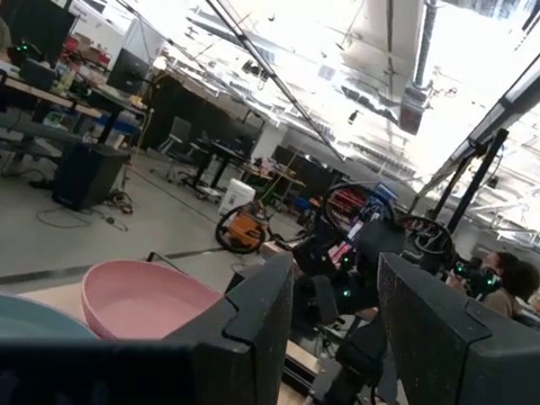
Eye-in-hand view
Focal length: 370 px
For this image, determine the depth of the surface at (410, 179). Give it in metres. 5.210 m or so.
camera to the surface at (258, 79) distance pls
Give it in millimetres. The surface at (258, 79) sits about 5871 mm away.
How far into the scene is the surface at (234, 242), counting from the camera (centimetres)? 470.7 cm.
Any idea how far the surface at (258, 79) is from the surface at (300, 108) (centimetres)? Looks like 84.5 cm.
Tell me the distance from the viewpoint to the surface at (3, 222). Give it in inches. About 107.0 in.
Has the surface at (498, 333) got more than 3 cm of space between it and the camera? yep
